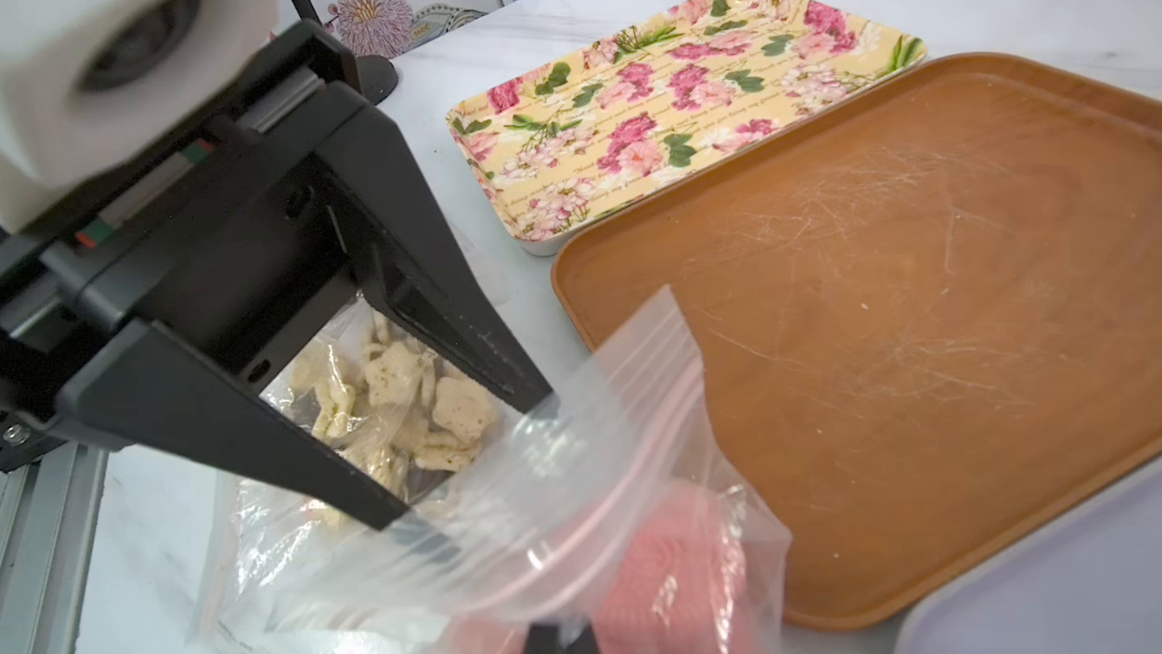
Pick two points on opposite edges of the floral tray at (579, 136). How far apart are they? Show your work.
Real span ≈ 29.9 cm
Edge pixels: (484, 190), (831, 7)
Apparent span = √((831 − 484)² + (190 − 7)²) = 392 px
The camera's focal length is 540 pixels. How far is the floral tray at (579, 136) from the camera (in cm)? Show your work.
Depth = focal length × real span / apparent span = 540 × 29.9 / 392 = 41.2 cm
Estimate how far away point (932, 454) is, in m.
0.201
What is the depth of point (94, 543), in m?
0.273
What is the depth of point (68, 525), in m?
0.286
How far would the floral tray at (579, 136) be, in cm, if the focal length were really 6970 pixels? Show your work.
Depth = focal length × real span / apparent span = 6970 × 29.9 / 392 = 531.6 cm
